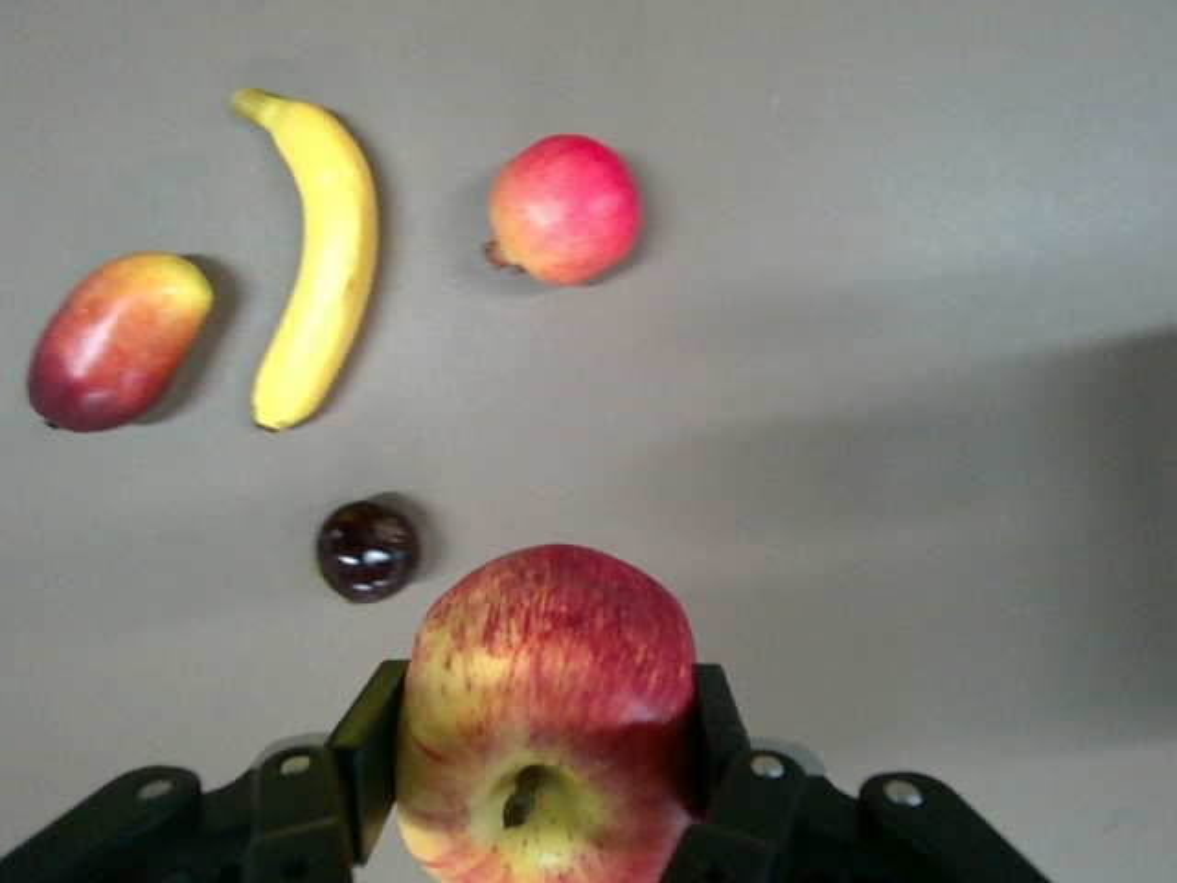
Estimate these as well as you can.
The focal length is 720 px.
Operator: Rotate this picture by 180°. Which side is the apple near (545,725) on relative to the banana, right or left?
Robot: left
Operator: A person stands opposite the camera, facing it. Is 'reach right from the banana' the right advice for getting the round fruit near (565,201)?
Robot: no
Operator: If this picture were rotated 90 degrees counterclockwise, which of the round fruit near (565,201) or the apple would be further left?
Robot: the round fruit
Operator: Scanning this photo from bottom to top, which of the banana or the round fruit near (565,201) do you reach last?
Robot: the round fruit
